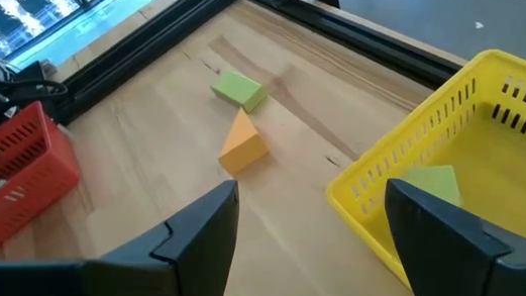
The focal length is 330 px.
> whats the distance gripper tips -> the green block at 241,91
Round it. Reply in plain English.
I'd put it at 0.26 m.
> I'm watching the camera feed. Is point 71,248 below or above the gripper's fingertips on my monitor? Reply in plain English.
In the photo, point 71,248 is below the gripper's fingertips.
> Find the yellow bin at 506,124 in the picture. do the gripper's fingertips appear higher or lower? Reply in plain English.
In the picture, the gripper's fingertips appear lower than the yellow bin at 506,124.
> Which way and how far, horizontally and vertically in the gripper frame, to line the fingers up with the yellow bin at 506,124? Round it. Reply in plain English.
It's 0.15 m to the right and 0.02 m down in the gripper's frame.
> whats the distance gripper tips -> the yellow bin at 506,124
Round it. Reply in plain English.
Around 0.20 m, I'd say.
